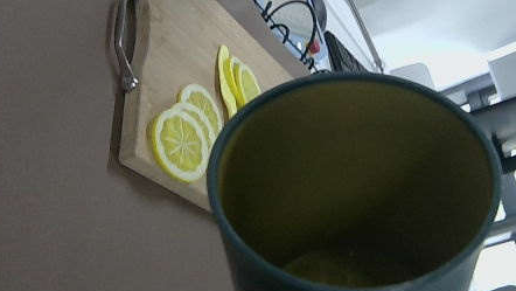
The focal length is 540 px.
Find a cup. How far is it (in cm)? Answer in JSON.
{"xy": [323, 230], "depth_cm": 21.0}
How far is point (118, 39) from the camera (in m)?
0.436
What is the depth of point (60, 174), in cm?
33.9
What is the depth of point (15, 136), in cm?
32.0
